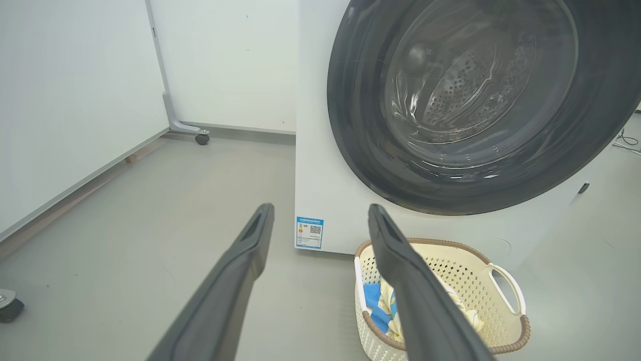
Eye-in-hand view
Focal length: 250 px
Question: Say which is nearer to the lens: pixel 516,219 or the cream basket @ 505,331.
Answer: cream basket @ 505,331

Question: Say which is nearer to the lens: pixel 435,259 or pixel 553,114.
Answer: pixel 553,114

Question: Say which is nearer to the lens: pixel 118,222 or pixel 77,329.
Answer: pixel 77,329

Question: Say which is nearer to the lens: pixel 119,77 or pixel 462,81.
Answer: pixel 462,81

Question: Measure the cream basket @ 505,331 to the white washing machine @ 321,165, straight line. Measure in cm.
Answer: 43.8

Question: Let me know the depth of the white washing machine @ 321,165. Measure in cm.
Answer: 48.9

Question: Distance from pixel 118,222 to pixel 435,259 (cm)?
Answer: 86.3

